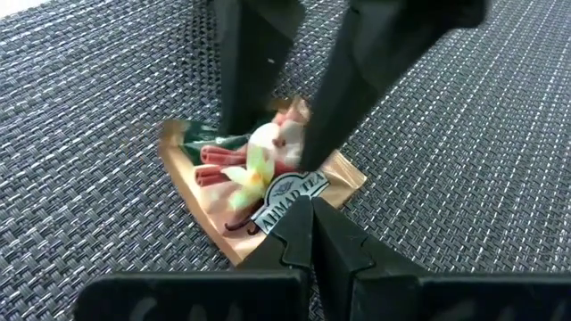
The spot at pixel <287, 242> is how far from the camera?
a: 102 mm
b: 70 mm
b: 70 mm
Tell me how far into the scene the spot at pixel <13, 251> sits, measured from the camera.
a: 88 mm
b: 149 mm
b: 149 mm
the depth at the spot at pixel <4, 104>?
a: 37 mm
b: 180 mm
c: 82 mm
b: 180 mm
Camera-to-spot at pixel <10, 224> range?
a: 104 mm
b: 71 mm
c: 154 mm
c: 154 mm
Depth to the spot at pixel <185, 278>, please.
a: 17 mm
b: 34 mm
b: 34 mm
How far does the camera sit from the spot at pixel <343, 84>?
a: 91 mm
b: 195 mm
a: 91 mm
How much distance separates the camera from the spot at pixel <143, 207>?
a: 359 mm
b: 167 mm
b: 167 mm
